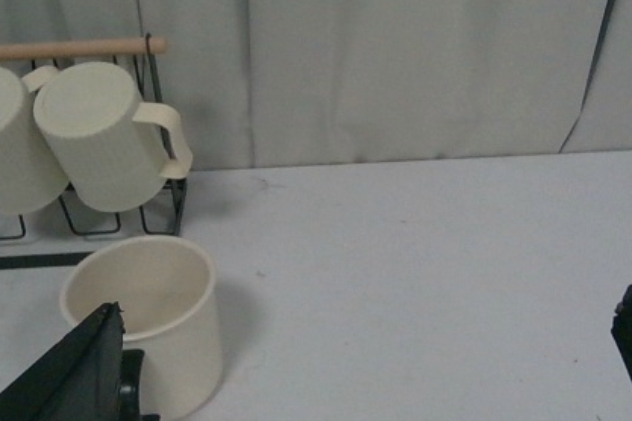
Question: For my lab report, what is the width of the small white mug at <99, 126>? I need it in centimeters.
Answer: 8.5 centimeters wide.

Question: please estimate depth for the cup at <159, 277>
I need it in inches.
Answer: The cup at <159, 277> sits about 17.0 inches away.

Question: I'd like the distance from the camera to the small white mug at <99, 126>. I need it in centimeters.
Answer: Around 42.0 centimeters.

